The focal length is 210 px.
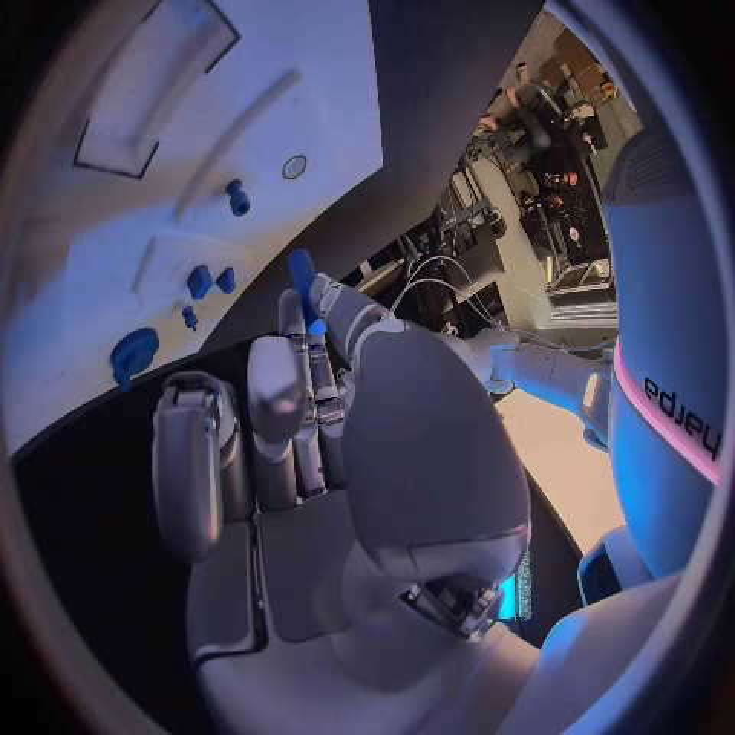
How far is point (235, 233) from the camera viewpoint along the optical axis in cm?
15.1

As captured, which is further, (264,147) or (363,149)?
(363,149)

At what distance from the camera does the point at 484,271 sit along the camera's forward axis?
1.281m

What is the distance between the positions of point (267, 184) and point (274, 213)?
0.041m

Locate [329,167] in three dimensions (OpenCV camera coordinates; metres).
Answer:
(-0.030, -0.153, 0.162)

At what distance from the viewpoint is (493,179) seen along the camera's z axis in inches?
84.11

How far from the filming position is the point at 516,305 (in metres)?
2.657

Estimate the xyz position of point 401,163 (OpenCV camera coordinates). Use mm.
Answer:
(55, -222, 226)

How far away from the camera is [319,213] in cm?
22.9

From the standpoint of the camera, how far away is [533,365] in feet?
1.106

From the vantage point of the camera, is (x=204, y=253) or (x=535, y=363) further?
(x=535, y=363)

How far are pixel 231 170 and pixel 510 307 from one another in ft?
11.821

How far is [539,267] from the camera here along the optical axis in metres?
2.323

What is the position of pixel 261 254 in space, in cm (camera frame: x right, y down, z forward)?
(-12.1, -10.9, 21.9)

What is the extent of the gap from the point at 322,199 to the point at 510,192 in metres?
3.477

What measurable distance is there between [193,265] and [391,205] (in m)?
0.344

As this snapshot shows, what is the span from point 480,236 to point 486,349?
123.8 centimetres

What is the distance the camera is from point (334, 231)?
1.028 feet

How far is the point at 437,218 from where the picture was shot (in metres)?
0.620

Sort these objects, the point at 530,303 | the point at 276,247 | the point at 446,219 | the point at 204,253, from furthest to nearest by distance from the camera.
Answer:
the point at 530,303 → the point at 446,219 → the point at 276,247 → the point at 204,253

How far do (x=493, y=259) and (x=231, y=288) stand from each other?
5.242ft

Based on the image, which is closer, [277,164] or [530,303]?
[277,164]

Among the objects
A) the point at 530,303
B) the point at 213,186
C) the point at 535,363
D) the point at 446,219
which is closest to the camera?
the point at 213,186
